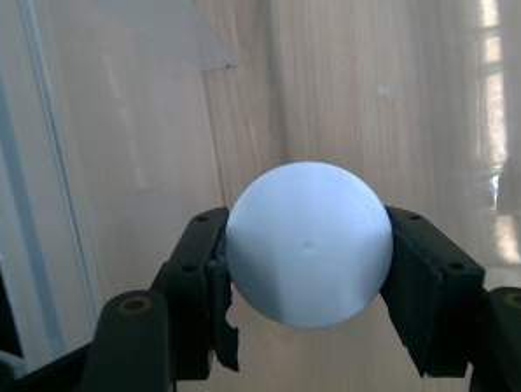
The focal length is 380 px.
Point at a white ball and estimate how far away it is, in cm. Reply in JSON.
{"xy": [308, 254], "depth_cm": 8.7}
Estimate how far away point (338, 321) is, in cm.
8.7
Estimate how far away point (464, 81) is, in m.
0.137
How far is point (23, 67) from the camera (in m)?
0.156
